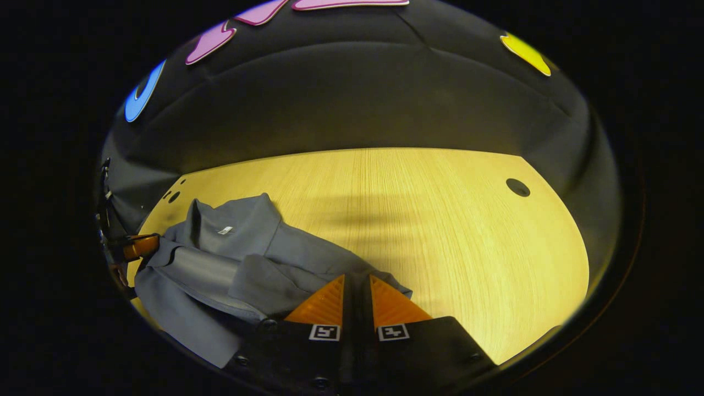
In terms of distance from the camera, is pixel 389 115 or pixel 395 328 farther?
pixel 389 115

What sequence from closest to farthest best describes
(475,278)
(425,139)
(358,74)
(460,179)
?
(475,278), (358,74), (460,179), (425,139)

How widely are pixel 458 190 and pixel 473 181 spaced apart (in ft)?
0.159

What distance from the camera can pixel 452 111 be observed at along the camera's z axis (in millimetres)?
225

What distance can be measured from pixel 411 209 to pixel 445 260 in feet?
0.281

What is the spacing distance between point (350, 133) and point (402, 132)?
9.4 centimetres

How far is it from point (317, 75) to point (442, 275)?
0.317 m

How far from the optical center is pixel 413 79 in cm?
18.2

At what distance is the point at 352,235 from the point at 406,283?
0.085 metres

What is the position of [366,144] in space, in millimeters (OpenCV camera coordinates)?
(25, -124, 314)

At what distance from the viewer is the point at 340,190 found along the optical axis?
10.04 inches

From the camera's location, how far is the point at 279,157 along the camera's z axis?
0.342 meters

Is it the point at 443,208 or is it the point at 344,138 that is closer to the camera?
the point at 443,208

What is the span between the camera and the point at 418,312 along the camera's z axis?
0.256ft

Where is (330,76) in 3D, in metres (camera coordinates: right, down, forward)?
(-0.031, -0.199, 0.185)

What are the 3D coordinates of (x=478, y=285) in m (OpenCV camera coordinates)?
(0.128, 0.096, 0.126)

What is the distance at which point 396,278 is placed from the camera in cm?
15.2

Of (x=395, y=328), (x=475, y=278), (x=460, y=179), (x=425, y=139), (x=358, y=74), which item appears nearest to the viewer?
(x=395, y=328)

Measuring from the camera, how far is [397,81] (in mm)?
188

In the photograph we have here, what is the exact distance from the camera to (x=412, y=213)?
210 mm

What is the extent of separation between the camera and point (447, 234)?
180 millimetres

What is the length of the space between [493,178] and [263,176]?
1.423 feet

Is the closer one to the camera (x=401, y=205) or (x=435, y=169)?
(x=401, y=205)
